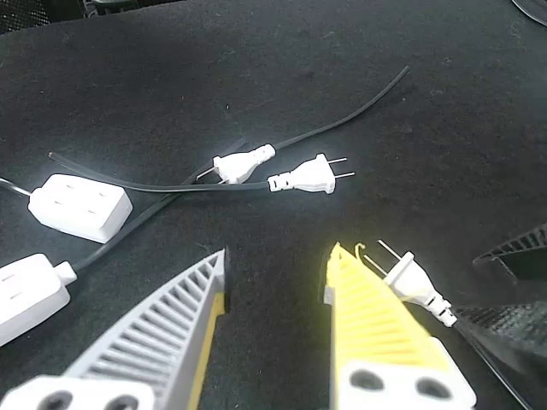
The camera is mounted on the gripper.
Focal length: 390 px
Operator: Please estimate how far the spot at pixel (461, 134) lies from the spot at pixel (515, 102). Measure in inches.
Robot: around 2.3 in
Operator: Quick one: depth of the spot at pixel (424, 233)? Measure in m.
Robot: around 0.219 m
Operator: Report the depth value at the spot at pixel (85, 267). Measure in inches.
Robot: around 8.3 in
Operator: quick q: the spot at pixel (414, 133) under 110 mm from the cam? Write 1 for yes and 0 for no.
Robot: 0
